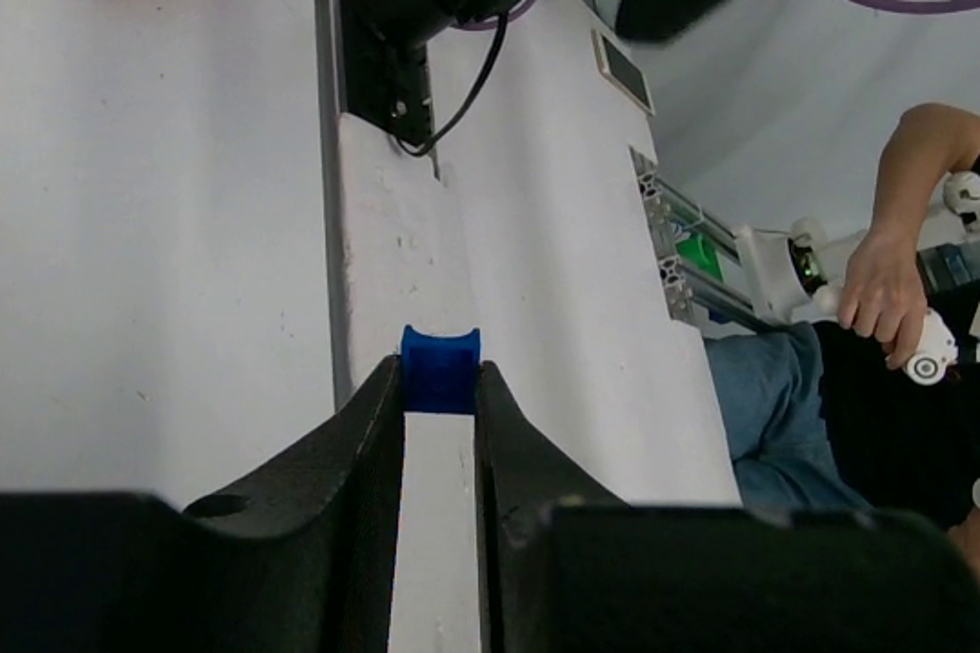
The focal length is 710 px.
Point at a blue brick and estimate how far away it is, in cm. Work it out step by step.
Location: (439, 370)
Endpoints: (403, 369), (477, 373)
Span in the image = √((477 − 403)² + (373 − 369)²) = 74 px
Actual span ≈ 1.5 cm
Distance = focal length × actual span / span in the image = 710 × 1.5 / 74 = 14.4 cm
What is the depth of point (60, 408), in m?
0.279
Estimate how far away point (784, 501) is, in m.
1.027
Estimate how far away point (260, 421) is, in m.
0.350
